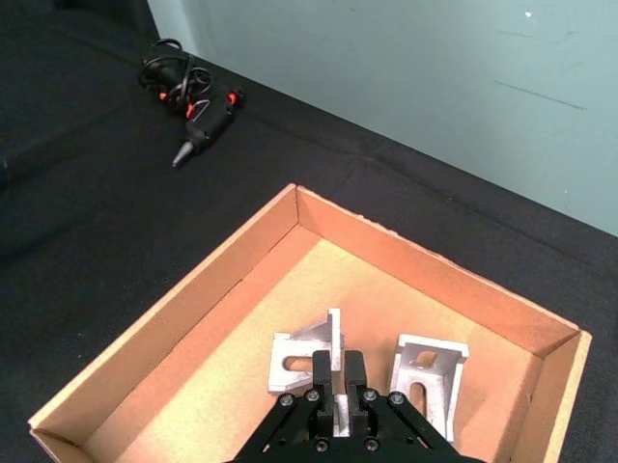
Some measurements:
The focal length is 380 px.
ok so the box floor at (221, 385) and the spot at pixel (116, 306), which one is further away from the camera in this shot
The spot at pixel (116, 306) is farther.
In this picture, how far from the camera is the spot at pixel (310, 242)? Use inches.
Looks like 11.4 inches.
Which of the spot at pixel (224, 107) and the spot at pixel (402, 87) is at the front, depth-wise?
It looks like the spot at pixel (224, 107) is nearer.
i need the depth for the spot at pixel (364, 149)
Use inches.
Around 14.1 inches.
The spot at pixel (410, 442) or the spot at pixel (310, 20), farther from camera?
The spot at pixel (310, 20) is the farther one.
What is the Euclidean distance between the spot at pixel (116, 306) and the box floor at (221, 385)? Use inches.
That's roughly 3.8 inches.
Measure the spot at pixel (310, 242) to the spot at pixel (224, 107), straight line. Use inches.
Best guess: 7.1 inches.
